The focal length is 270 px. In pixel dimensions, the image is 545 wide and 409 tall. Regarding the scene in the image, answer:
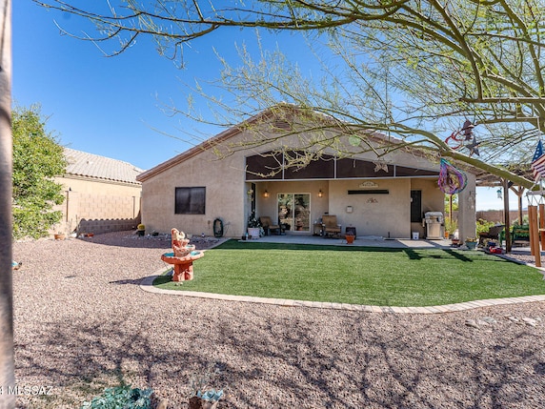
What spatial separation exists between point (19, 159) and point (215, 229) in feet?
24.1

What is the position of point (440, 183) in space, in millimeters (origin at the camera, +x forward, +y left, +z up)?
(8326, -5131, 639)

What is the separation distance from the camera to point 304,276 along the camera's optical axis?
237 inches

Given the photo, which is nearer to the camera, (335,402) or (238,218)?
(335,402)

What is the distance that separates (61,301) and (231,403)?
393 centimetres

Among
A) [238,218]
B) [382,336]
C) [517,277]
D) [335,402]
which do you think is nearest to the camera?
[335,402]

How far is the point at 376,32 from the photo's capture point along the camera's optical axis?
3.38 m

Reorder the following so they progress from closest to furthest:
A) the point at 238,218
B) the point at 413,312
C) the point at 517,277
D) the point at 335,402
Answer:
1. the point at 335,402
2. the point at 413,312
3. the point at 517,277
4. the point at 238,218

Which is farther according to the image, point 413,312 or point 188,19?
point 413,312

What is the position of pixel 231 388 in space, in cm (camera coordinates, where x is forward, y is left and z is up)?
(237, 36, -159)

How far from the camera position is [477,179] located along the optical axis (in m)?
12.4

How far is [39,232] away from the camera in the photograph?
6.19 metres

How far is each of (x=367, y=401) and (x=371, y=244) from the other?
9.14m

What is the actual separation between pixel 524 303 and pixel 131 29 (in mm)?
6472

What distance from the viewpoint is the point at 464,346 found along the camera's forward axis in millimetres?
3077

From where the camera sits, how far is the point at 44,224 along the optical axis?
635 cm

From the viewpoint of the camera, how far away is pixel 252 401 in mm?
2211

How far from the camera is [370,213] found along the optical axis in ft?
42.7

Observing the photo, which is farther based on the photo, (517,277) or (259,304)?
(517,277)

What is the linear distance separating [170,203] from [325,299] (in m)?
10.5

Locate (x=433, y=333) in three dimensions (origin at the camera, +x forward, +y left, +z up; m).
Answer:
(3.39, -2.01, -1.60)

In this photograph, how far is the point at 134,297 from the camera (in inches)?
185

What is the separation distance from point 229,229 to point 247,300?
800 centimetres
